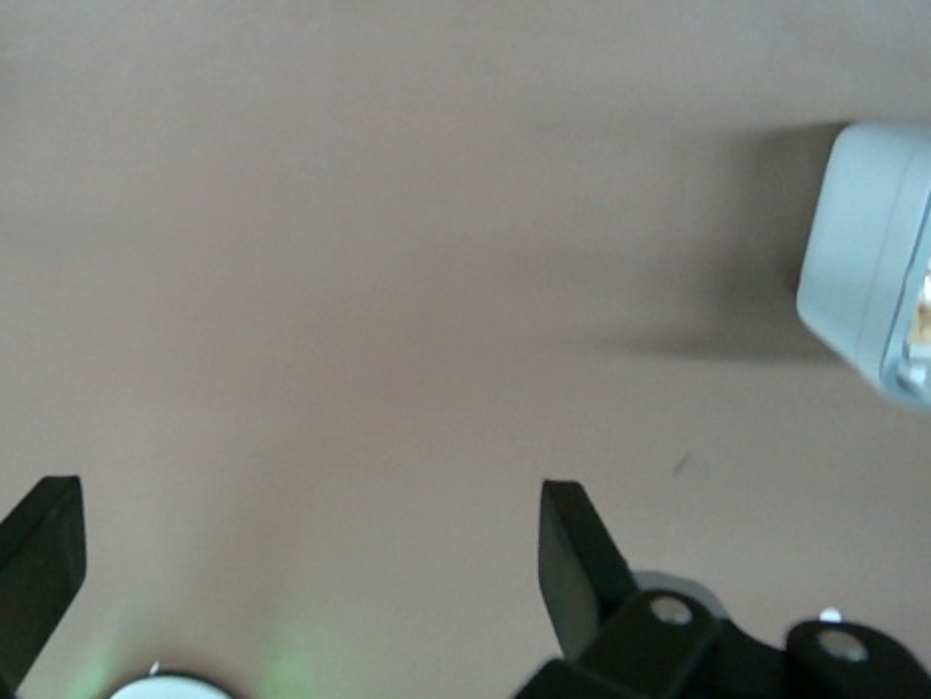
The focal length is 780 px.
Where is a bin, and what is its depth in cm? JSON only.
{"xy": [887, 259], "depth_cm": 42.5}
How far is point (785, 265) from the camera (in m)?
0.531
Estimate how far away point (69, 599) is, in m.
0.145
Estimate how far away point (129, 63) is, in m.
0.528
